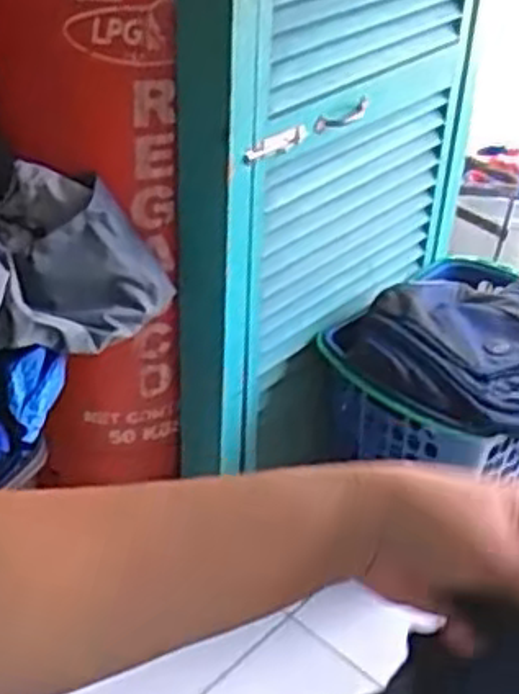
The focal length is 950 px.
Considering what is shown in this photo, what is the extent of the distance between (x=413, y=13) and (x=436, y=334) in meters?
0.491

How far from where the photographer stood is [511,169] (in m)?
2.314

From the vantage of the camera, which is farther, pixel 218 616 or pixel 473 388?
pixel 473 388

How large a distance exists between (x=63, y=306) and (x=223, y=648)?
26.23 inches

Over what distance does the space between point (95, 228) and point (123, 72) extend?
205 millimetres

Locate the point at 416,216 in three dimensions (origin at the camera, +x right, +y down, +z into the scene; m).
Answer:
(0.278, -0.231, 1.684)

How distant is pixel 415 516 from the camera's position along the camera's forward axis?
44.4 centimetres

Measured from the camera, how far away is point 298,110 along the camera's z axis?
1.299 m

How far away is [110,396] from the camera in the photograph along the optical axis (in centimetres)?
153.5

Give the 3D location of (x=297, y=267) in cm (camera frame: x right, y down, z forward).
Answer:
(5.9, -12.5, 149.4)

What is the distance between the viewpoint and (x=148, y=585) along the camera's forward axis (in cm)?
42.7

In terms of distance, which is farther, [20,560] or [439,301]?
[439,301]

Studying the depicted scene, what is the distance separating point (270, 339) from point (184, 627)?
1.082m

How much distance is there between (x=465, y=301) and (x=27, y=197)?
769 mm

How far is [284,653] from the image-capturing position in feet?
5.111

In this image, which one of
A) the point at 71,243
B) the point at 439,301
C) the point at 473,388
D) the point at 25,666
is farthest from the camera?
the point at 439,301

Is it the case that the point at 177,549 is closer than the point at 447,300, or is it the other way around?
the point at 177,549

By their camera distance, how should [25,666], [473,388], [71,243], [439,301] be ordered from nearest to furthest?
[25,666], [71,243], [473,388], [439,301]

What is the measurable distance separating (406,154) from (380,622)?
78.6cm

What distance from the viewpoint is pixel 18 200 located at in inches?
50.63

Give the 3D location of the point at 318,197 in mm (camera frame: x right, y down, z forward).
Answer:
(90, -229, 1447)

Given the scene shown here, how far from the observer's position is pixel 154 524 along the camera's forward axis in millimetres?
430

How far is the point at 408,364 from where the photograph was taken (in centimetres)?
146.4
